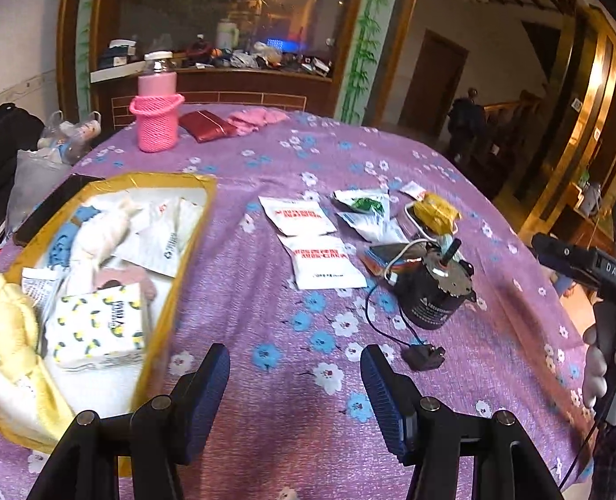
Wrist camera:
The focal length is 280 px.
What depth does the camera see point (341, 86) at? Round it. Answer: 1.25 m.
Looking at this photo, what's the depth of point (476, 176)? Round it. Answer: 2.59 m.
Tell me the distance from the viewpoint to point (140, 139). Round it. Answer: 0.39 m.
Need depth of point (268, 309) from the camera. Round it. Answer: 0.22 m.
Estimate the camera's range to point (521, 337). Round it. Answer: 0.25 m.
